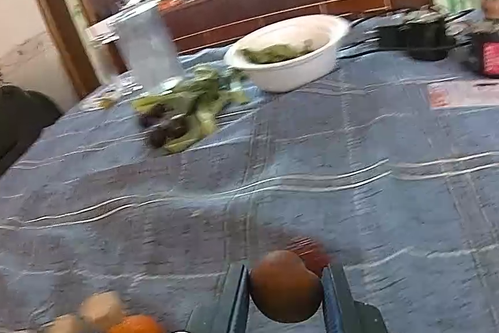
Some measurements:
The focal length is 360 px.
The brown-red fruit has a width of 2.5 cm.
